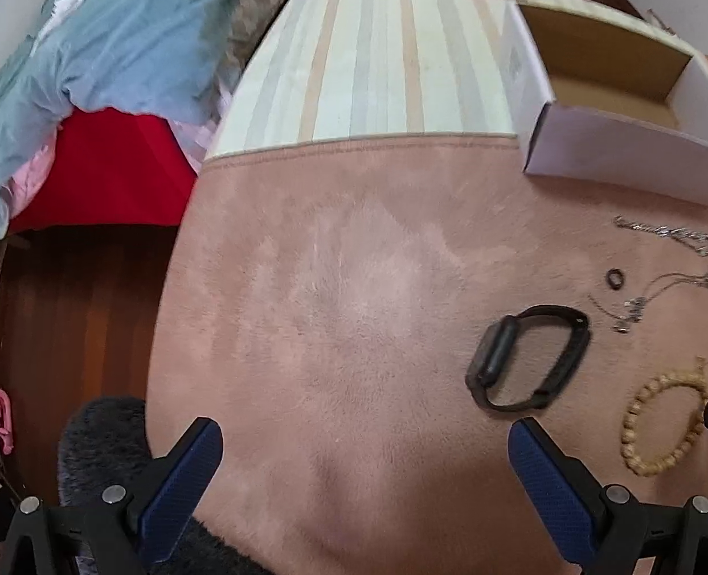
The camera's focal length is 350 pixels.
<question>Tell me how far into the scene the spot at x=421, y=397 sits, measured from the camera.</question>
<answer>7.1 inches</answer>
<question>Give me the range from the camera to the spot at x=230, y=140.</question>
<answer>10.2 inches</answer>
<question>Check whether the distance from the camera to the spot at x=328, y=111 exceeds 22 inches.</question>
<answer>nope</answer>
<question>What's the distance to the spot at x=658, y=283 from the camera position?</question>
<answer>6.4 inches</answer>
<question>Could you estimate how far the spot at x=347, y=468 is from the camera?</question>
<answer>7.0 inches</answer>
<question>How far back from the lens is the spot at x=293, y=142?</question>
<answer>9.6 inches</answer>
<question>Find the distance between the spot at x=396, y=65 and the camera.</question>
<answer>9.8 inches</answer>
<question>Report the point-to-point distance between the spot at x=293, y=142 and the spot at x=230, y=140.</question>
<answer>2.4 inches</answer>
